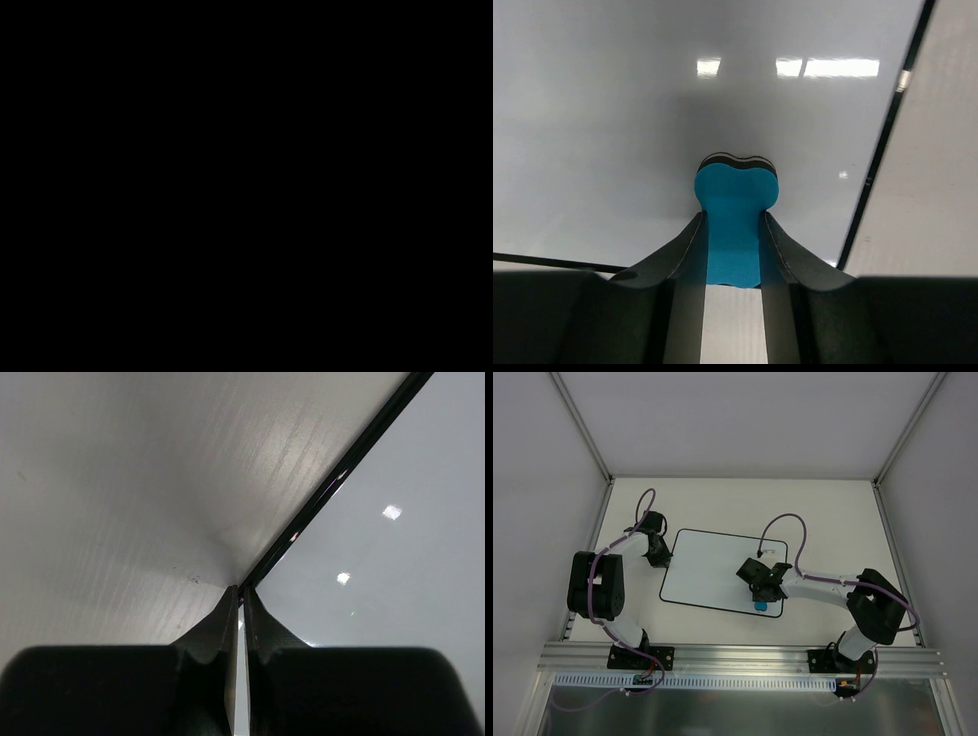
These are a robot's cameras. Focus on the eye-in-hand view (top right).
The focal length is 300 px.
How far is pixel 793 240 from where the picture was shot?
0.10 m

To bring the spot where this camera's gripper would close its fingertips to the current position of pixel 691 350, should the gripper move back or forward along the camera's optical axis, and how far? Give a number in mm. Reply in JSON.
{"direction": "back", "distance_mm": 66}

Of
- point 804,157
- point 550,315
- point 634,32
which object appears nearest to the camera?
point 550,315

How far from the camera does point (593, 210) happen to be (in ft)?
0.54

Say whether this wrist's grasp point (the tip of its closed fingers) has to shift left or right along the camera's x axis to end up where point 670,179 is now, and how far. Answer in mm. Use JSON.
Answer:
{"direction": "left", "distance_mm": 33}

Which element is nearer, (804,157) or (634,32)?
(634,32)

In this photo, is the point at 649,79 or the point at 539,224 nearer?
the point at 649,79

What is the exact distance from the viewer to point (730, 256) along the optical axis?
155 mm

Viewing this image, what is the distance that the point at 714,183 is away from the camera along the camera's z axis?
141 millimetres

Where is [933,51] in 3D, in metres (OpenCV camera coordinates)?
(0.088, -0.060, 0.131)

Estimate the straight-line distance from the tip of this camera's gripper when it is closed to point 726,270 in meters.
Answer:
0.03

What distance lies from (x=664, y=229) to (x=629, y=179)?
0.111 ft

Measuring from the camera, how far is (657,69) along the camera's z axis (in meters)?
0.13

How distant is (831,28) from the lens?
0.13 metres

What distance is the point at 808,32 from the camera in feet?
0.42

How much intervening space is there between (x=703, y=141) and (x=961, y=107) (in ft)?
0.42

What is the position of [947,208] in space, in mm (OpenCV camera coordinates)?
(118, 13, 164)

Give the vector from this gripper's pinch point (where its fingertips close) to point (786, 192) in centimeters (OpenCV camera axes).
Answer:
(2.8, -1.4, 1.0)

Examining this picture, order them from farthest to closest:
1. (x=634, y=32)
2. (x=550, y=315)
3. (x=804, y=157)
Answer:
(x=804, y=157), (x=634, y=32), (x=550, y=315)

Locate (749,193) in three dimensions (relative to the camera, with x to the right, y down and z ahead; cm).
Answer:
(0.7, 0.4, 14.3)

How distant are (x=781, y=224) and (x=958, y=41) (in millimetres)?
119

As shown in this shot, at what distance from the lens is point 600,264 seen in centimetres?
17.9

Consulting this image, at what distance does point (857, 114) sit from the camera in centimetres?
14.2

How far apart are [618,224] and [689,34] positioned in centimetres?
10.7

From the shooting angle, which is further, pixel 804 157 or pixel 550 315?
pixel 804 157

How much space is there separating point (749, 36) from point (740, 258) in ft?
0.35

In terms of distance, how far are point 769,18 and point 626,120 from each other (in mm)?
81
